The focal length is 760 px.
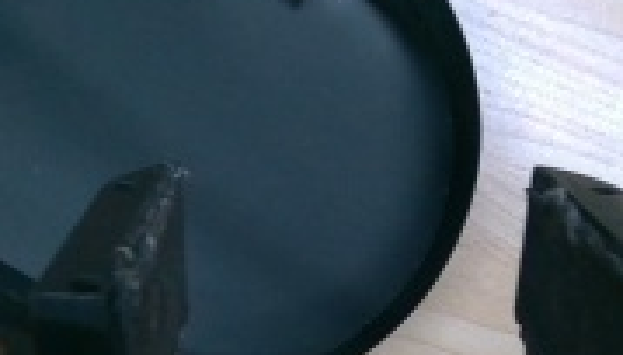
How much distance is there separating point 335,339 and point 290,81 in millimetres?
82

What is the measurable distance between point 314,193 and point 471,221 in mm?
51

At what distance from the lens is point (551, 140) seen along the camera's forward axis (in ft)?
0.808

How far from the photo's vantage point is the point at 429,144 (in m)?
0.241

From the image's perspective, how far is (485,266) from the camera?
24.1 cm

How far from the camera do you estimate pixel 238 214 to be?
238mm

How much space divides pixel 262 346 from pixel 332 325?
0.023 m

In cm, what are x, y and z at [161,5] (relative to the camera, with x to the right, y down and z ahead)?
(-4.8, -5.5, 24.2)

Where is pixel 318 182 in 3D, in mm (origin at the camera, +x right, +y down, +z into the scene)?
(2, 2, 240)

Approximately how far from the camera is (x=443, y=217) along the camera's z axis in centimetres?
23.9

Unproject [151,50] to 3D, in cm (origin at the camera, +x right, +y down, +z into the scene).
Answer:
(-5.1, -4.0, 24.1)

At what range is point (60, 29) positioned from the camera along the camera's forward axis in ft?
0.788

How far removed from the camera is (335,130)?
9.49 inches

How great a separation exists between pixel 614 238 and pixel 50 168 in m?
0.192

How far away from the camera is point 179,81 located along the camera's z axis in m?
0.240

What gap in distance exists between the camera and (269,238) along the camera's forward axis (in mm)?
238

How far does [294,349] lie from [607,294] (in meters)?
0.162
